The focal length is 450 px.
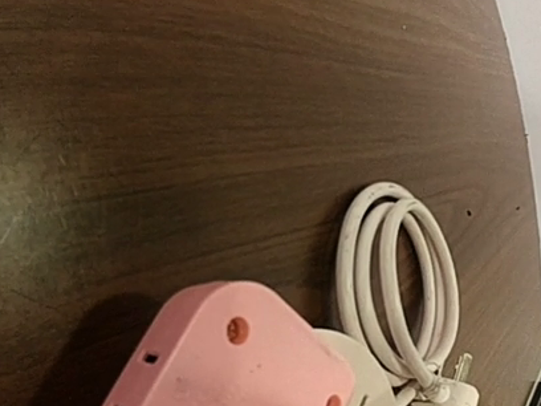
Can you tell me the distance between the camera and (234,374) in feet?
0.26

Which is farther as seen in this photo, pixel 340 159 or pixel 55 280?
pixel 340 159

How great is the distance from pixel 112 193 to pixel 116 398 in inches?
2.22

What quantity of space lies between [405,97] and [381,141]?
43mm

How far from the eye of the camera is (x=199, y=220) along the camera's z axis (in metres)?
0.13

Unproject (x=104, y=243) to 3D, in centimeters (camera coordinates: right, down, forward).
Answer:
(-4.2, 1.0, 10.8)

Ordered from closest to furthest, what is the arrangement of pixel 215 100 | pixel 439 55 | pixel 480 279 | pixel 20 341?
pixel 20 341
pixel 215 100
pixel 439 55
pixel 480 279

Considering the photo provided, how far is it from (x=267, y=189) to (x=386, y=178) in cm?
8.1

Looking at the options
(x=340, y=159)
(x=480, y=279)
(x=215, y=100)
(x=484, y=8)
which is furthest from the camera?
(x=484, y=8)

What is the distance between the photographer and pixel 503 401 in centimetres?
34.0

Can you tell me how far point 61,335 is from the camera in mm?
97

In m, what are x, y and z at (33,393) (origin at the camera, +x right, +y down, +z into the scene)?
(-0.057, 0.044, 0.089)

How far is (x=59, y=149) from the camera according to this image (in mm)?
102

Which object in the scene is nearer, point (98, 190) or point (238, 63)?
point (98, 190)

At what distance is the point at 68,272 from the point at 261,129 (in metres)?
0.08

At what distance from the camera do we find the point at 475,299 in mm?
289

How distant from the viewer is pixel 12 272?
91 mm

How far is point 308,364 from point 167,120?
0.08 meters

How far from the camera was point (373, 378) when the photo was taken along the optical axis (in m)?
0.14

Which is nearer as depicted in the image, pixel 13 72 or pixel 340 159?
pixel 13 72

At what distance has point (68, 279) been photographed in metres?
0.10

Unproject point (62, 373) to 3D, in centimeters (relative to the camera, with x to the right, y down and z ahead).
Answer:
(-5.1, 4.0, 9.5)

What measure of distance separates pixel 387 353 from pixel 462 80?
0.740 feet
